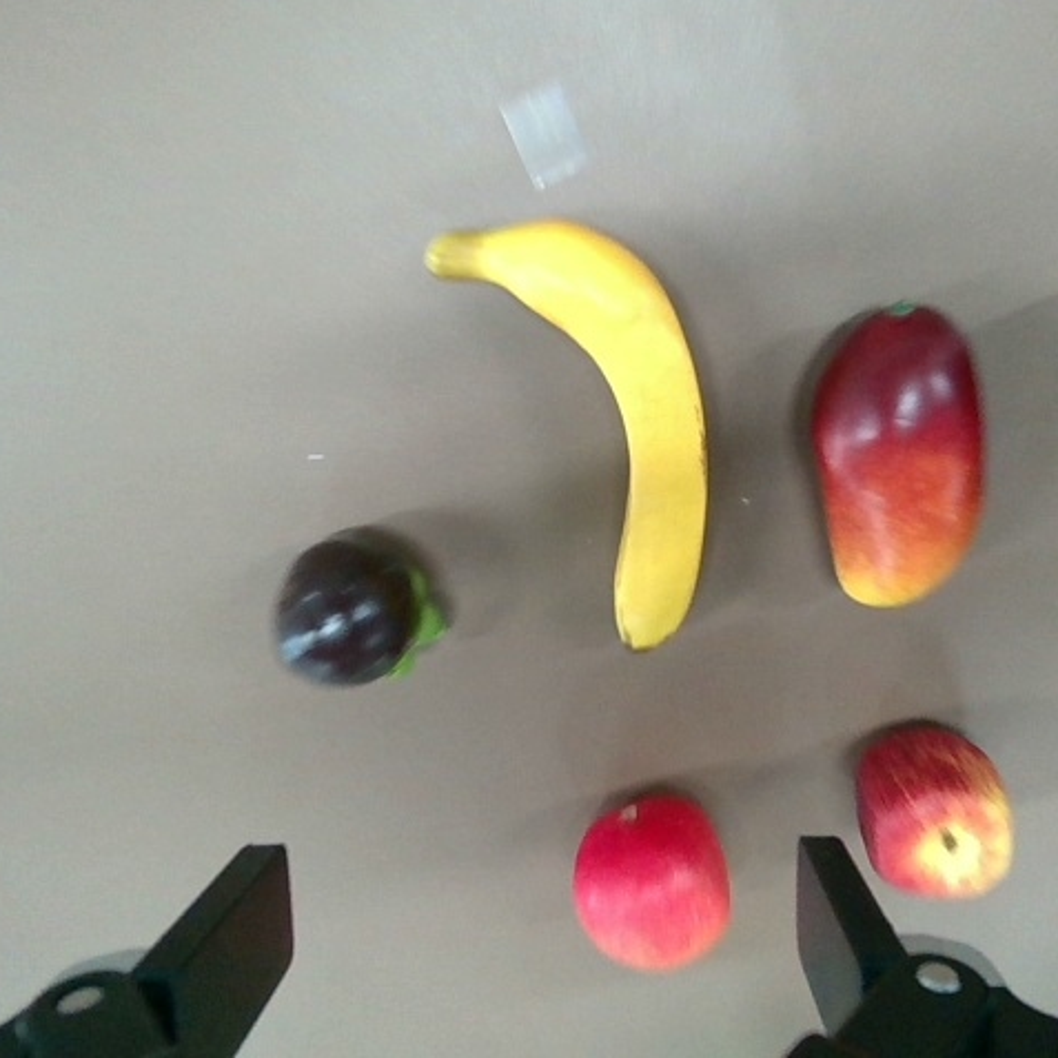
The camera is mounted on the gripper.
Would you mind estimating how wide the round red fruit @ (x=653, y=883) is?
Somewhere near 74 millimeters.

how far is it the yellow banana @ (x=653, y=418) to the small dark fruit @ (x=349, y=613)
About 145 millimeters.

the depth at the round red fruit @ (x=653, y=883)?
It's roughly 387 millimeters from the lens.

